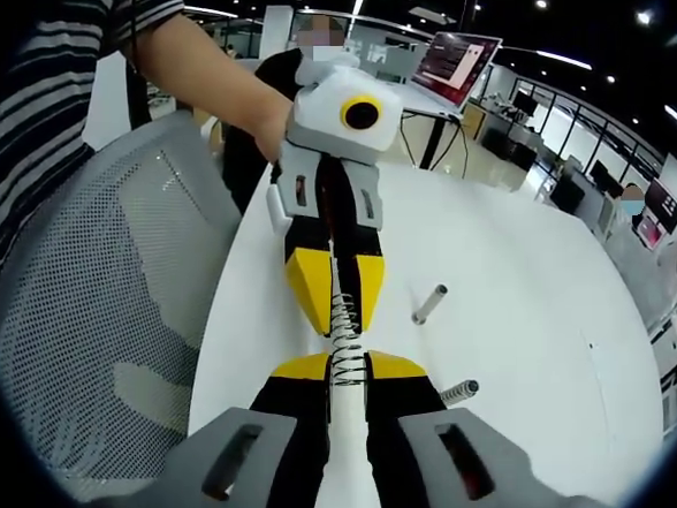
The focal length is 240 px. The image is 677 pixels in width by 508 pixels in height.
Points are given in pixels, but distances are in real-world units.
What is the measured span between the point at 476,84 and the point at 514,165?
189.46 inches

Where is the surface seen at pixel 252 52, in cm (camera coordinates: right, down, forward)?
(-176.7, -410.3, 347.9)

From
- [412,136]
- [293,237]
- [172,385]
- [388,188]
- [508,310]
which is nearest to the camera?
[293,237]

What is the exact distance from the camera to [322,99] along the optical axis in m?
0.132

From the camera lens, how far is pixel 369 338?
231 mm

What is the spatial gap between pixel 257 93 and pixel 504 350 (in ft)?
1.329

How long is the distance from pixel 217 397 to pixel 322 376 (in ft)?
0.483

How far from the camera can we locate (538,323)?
0.267 m

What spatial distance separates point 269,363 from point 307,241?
0.130m

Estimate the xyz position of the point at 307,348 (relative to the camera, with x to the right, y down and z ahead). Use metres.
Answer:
(-0.028, 0.088, 0.215)

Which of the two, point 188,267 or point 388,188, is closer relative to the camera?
point 188,267

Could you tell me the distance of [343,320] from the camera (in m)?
0.133

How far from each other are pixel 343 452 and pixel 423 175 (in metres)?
0.542

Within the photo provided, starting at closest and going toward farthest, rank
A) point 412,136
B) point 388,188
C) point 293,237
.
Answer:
point 293,237 < point 388,188 < point 412,136

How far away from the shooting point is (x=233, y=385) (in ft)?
0.578

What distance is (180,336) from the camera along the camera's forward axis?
197mm

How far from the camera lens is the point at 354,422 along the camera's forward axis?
0.560 ft

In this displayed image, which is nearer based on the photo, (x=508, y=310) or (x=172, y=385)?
(x=172, y=385)

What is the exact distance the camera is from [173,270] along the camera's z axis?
208mm

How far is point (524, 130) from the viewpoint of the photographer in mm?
3334

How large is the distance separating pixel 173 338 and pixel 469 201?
57.5 centimetres

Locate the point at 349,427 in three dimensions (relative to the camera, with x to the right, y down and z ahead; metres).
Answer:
(0.009, 0.146, 0.166)

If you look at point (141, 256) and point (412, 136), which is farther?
point (412, 136)
